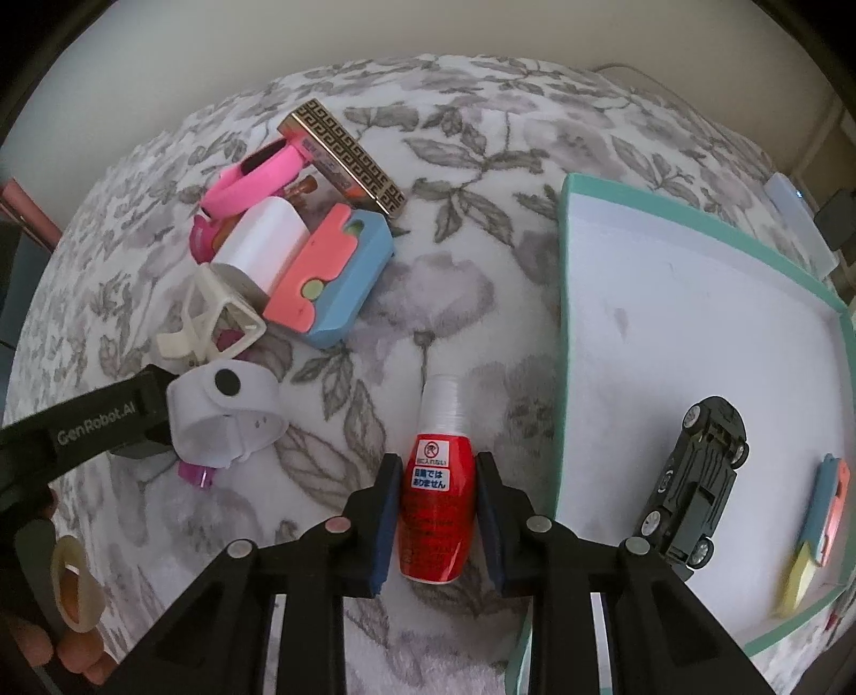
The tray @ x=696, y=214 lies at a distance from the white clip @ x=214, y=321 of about 24.4 cm.
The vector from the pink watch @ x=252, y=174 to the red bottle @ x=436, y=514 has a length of 16.4 cm.
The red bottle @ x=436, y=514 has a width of 2.4 cm.
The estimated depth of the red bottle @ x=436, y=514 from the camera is 9.9 cm.
